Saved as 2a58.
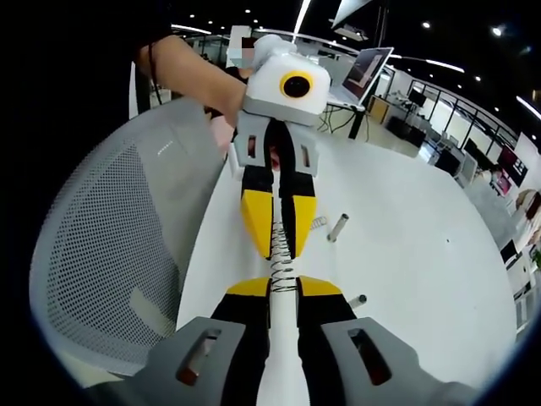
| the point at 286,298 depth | 8 inches |
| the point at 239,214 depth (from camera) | 11 inches |
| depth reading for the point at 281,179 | 6 inches |
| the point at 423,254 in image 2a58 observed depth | 11 inches |
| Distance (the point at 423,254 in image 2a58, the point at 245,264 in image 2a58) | 14 inches |
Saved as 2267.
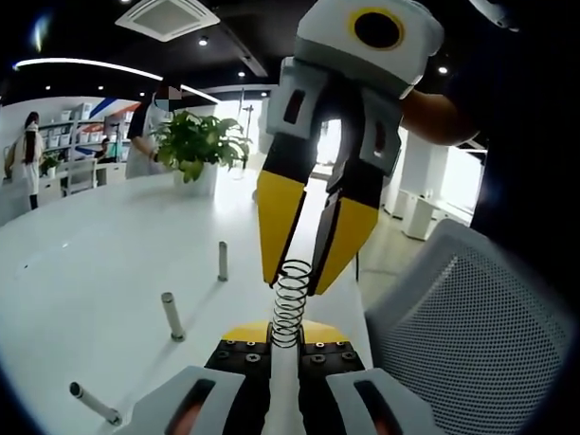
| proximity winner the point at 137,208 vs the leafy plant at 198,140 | The point at 137,208 |
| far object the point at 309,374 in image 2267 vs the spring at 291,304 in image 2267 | The spring at 291,304 in image 2267 |
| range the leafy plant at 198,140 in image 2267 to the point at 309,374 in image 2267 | 28 inches |
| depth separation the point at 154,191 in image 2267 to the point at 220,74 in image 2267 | 122 inches |
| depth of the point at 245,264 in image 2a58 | 9 inches |
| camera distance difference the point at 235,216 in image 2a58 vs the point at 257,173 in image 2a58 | 6 inches |
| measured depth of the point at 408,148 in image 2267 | 158 inches |
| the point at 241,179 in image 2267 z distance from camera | 46 inches |
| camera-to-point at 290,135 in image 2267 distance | 4 inches |
